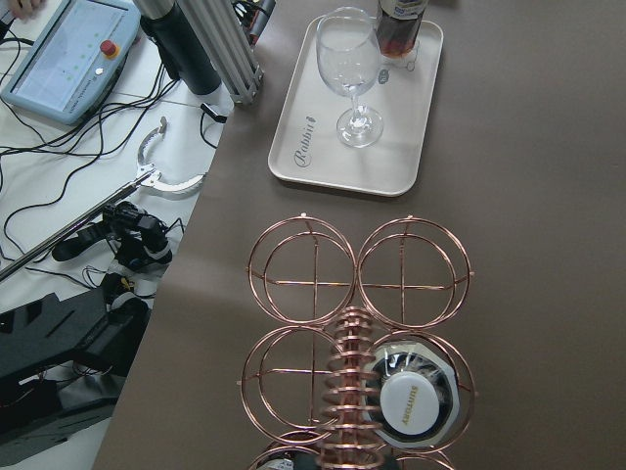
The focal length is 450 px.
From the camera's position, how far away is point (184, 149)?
85.7 centimetres

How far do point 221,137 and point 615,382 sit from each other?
623 mm

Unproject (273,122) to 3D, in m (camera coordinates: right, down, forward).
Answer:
(-0.063, -0.180, 0.715)

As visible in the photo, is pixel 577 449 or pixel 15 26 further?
pixel 15 26

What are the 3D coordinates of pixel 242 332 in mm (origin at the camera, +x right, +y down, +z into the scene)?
(-96, 128, 614)

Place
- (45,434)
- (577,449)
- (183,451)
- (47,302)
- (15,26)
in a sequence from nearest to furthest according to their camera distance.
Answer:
1. (577,449)
2. (183,451)
3. (45,434)
4. (47,302)
5. (15,26)

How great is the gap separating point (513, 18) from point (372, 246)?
0.42m

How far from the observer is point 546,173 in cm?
61.0

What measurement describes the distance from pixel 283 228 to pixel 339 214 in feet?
0.27

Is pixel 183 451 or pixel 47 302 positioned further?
pixel 47 302

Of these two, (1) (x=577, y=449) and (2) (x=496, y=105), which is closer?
(1) (x=577, y=449)

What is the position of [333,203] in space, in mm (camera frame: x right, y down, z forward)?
(28, -49, 652)

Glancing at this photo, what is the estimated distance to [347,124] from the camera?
686 millimetres

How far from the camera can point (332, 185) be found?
65.3cm

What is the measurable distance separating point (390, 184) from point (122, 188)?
488 mm

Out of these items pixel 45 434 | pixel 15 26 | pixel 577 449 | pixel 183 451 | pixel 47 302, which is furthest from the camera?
pixel 15 26

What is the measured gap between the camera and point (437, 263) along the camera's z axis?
0.60 meters

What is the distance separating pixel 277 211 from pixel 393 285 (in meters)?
0.20

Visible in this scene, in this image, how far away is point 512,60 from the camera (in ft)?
2.22

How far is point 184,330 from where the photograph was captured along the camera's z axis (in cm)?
62.9

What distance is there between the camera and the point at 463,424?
0.51m

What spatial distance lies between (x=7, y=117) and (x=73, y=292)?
1.499ft

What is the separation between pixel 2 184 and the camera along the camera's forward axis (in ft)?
2.99
